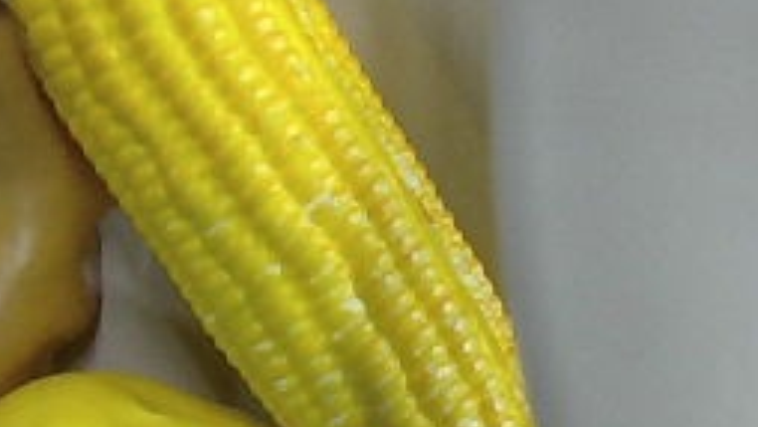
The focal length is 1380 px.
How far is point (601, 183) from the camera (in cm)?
12.1
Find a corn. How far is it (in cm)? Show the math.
Pixel: (192, 58)
Edge pixels: (225, 352), (444, 207)
Size in pixels = √((444 − 225)² + (352 − 207)²) = 263 px
Physical size ≈ 4.8 cm
Distance = focal length × physical size ÷ size in pixels = 1380 × 4.8 ÷ 263 = 25.2 cm
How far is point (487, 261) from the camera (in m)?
0.293
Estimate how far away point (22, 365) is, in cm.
28.1
